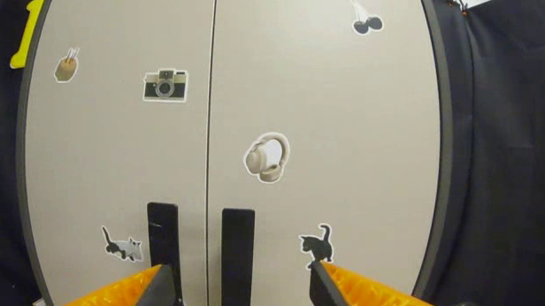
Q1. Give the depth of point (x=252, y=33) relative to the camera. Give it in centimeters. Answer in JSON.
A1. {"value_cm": 28}

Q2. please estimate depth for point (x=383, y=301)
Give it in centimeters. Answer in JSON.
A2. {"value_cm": 10}

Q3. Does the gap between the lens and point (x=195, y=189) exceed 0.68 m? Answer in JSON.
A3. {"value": false}

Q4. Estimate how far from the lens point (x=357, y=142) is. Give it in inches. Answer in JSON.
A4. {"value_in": 11}

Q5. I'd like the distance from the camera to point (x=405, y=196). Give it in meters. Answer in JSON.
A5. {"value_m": 0.28}

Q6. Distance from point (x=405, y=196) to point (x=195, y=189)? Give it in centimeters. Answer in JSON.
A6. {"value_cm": 22}

